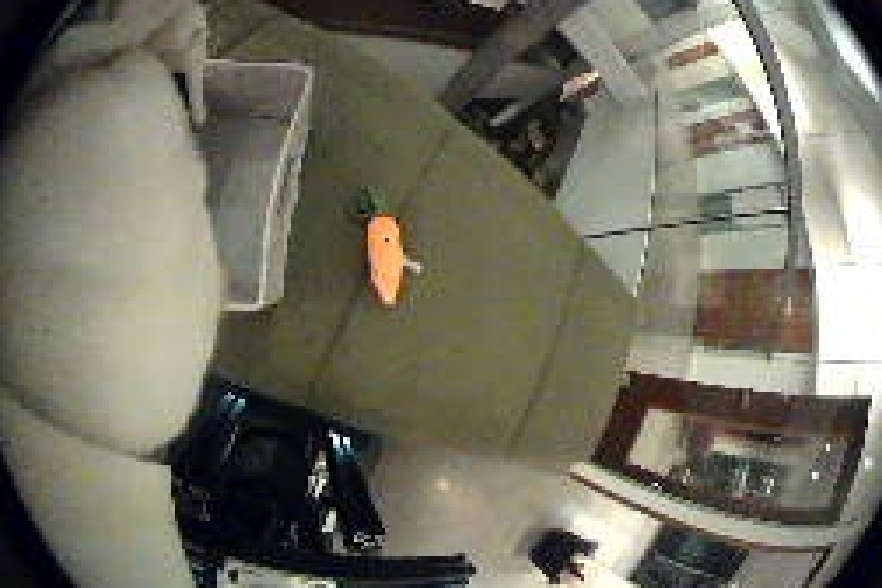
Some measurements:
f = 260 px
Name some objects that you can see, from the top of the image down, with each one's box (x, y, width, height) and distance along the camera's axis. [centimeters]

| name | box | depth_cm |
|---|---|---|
| white plastic bin | [200, 60, 112, 252] | 35.7 |
| orange carrot toy | [357, 189, 63, 119] | 45.3 |

